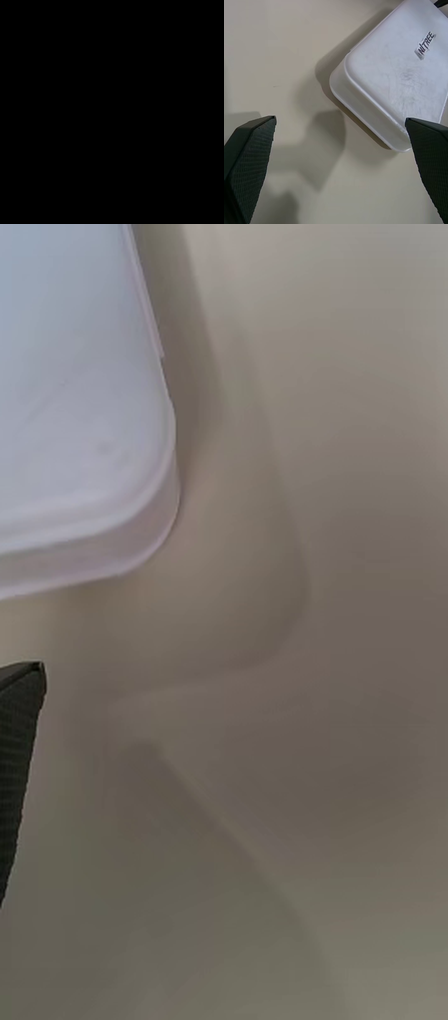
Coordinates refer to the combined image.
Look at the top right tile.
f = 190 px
> How far into the scene is the box at pixel (402, 74), counting from the camera in m?
0.141 m
> Out of the spot at pixel (376, 71) and the spot at pixel (414, 151), which is closer in?
the spot at pixel (414, 151)
> Can you tell how far the spot at pixel (246, 201) is from the camera in m?
0.065 m
